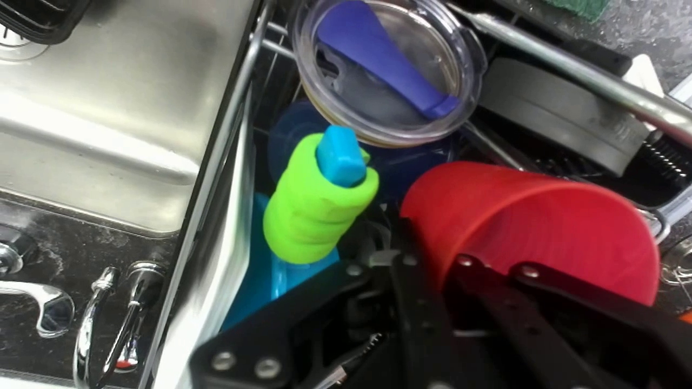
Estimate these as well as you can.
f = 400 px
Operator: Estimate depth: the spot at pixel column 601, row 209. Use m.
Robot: Approximately 0.152 meters.
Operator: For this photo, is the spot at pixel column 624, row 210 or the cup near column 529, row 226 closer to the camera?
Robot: It's the spot at pixel column 624, row 210.
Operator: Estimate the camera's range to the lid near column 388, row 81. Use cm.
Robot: It's about 17.2 centimeters away.
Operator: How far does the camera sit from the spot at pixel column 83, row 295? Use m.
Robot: It's 0.472 meters away.
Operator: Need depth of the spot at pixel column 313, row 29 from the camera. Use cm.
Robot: Its depth is about 17.4 centimeters.
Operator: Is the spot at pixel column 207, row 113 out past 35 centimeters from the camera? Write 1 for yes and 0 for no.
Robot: 1
